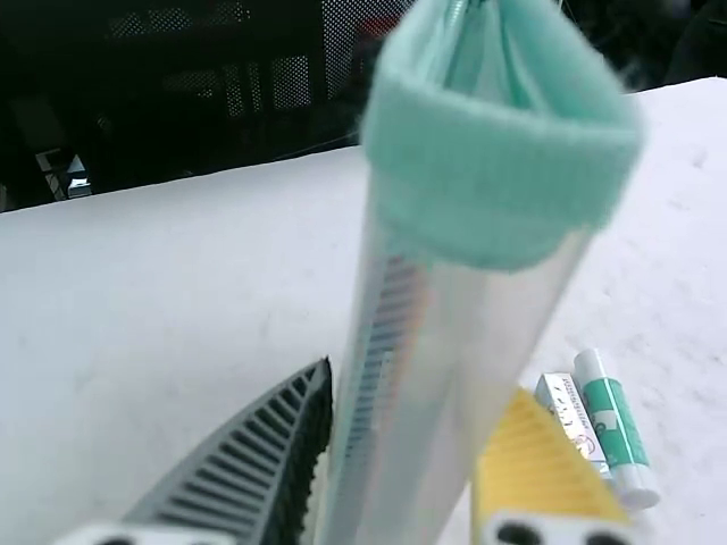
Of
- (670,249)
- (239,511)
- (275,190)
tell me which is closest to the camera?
(239,511)

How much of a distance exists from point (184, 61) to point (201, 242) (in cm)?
24.3

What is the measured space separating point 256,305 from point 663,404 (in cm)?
24.8

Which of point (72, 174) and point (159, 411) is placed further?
point (72, 174)

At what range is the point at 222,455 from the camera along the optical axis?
0.094m

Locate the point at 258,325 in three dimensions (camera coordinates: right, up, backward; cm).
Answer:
(-6.8, -3.4, -32.8)

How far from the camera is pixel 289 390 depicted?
11.8 centimetres

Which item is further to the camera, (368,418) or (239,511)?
(368,418)

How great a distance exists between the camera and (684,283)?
35.4 cm

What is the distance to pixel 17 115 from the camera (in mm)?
1436

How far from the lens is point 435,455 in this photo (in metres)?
0.109

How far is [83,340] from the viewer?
0.320 m

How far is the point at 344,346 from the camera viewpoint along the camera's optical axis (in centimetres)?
31.1

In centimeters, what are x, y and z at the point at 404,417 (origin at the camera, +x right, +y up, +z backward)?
(0.8, -2.9, -10.1)

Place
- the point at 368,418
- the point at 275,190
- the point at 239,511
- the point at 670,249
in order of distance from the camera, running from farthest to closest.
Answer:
the point at 275,190
the point at 670,249
the point at 368,418
the point at 239,511

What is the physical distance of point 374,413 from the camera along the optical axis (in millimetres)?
104

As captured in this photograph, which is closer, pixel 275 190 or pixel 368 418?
pixel 368 418

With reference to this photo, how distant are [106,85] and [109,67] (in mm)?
24

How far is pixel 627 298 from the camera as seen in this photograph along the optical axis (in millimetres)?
343

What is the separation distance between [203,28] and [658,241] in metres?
0.452

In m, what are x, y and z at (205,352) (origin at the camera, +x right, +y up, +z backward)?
(-0.097, -0.049, -0.311)

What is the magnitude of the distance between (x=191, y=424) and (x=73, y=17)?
40.4cm

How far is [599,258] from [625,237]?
1.49 inches
